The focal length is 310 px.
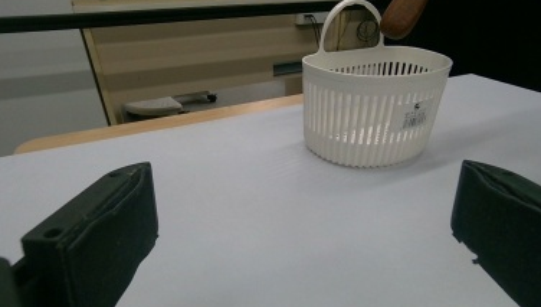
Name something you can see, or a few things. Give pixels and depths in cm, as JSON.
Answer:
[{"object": "loop handle", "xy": [353, 18], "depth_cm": 159.9}, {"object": "basket", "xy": [376, 107], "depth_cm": 29.3}]

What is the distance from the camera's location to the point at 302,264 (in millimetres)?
223

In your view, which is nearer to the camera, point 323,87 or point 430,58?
point 323,87

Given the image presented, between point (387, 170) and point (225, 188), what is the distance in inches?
6.66

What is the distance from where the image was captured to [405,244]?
23.8 cm

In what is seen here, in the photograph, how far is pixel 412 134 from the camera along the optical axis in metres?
0.318

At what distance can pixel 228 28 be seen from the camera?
1.395m

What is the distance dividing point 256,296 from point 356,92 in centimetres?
19.6

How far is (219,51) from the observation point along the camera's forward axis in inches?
56.67

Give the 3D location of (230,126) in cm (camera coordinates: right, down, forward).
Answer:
(-5.4, -3.7, 43.1)

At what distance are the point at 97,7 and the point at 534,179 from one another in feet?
4.376

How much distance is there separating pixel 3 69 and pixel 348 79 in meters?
1.328

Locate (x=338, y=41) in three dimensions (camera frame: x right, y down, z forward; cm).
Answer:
(35.3, -57.9, 161.0)

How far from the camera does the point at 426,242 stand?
0.782 feet

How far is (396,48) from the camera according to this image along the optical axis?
0.387m

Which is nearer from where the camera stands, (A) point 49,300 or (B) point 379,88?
(A) point 49,300

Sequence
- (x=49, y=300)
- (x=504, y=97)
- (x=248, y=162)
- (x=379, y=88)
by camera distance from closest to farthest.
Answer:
(x=49, y=300) < (x=379, y=88) < (x=248, y=162) < (x=504, y=97)

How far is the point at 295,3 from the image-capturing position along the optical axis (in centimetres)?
119.8
